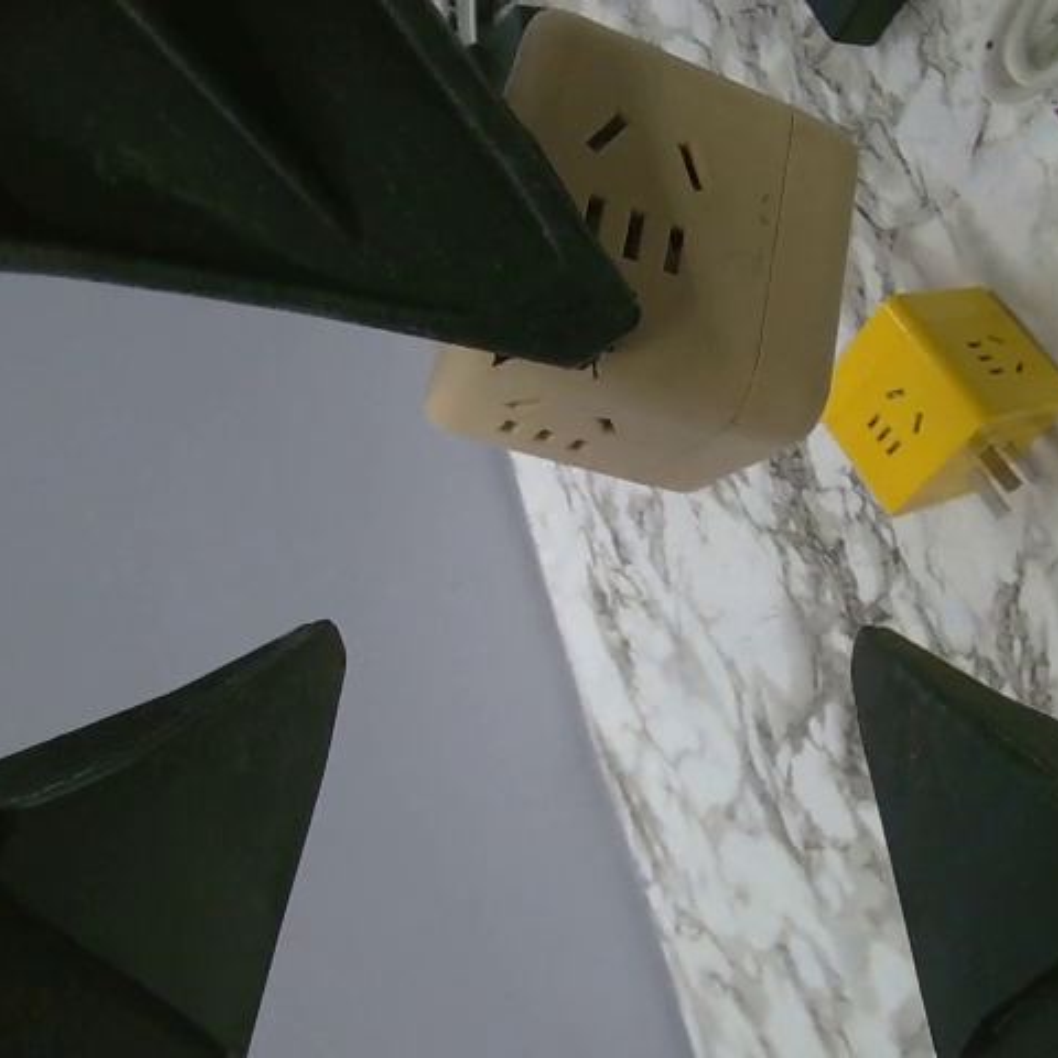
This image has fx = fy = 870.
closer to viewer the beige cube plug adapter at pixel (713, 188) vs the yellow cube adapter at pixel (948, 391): beige cube plug adapter
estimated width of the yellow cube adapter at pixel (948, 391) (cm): 7.8
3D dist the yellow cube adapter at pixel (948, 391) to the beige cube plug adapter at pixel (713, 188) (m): 0.188
